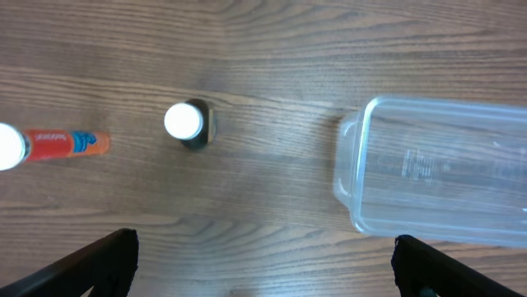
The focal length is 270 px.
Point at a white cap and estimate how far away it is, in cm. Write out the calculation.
Location: (184, 116)
Endpoints: (165, 121), (202, 121)
Span in pixels = 202 - 165 = 37 px
Actual span ~ 3.1 cm
Distance from the camera = focal length * actual span / span in pixels = 270 * 3.1 / 37 = 22.6 cm
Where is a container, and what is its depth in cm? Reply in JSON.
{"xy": [431, 182], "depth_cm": 35.2}
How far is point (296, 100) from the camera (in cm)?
33.9
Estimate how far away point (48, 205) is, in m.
0.328
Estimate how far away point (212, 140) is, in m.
0.336
